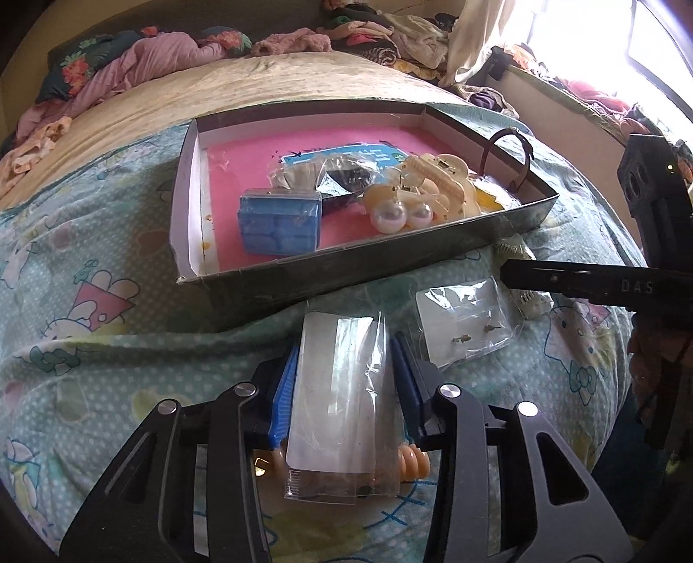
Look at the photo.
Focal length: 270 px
Find the depth of the spot at <287, 184>. Roughly is fine.
That's 149 mm.
distance from the spot at <275, 292> to the spot at <175, 188>? Roughly is fine.
Roughly 87 mm.
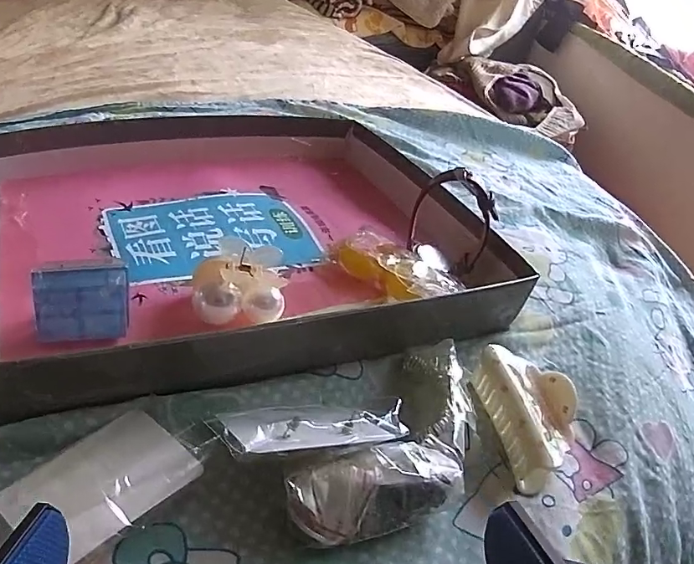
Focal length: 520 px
Find the depth of the spot at <460, 282>. Roughly is fine.
That's 306 mm.
distance from the spot at <497, 253> to the spot at <382, 162>? Roughly is fine.
Roughly 134 mm.
